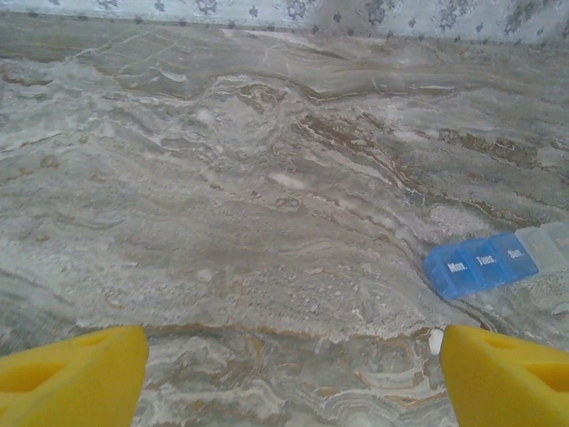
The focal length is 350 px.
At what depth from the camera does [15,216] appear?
0.26 meters

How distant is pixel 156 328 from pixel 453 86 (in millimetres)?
446

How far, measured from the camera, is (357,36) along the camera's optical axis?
49.9cm

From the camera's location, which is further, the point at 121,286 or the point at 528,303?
the point at 528,303

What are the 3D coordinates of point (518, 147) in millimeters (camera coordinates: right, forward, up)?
(267, 401, 77)

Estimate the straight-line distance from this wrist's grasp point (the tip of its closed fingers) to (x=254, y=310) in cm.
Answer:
16.0

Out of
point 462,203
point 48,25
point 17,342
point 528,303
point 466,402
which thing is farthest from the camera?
point 48,25

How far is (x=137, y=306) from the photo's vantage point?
9.26 inches

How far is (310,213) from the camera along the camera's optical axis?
0.990 ft

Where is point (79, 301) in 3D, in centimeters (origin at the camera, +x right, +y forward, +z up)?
(-14.0, 23.1, -5.8)

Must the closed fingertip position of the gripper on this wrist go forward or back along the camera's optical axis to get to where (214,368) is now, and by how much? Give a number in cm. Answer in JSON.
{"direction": "forward", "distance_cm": 12.8}

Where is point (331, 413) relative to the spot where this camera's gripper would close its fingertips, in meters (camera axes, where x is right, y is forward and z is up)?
(0.025, 0.124, -0.090)

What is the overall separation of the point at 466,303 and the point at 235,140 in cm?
24.7

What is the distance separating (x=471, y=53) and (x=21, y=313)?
609 mm

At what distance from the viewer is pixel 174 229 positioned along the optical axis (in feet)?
0.89

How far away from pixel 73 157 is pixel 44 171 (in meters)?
0.02

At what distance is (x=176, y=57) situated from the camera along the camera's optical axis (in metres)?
0.40

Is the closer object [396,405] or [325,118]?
[396,405]

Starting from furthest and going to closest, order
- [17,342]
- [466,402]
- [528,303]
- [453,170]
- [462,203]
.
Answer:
[453,170], [462,203], [528,303], [17,342], [466,402]

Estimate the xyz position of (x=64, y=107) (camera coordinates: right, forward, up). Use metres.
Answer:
(-0.212, 0.327, 0.101)

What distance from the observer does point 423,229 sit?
31.1cm

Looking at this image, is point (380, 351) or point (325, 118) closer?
point (380, 351)

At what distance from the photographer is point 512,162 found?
1.261 feet

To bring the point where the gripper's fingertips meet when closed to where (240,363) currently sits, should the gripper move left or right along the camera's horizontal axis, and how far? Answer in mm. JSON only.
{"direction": "left", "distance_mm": 33}

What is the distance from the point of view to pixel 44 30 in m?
0.39

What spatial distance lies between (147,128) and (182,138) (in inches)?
1.39

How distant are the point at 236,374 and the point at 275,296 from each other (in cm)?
5.8
